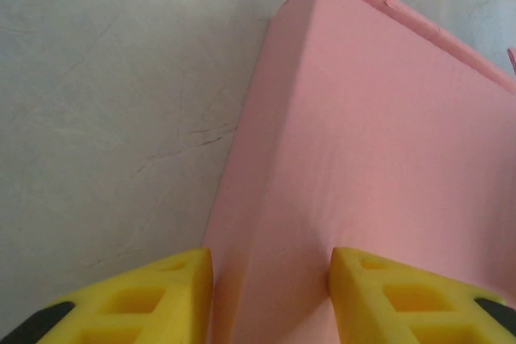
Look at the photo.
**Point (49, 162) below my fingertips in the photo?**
no

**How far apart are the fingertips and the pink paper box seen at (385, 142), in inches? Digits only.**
2.0

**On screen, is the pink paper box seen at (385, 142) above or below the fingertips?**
above

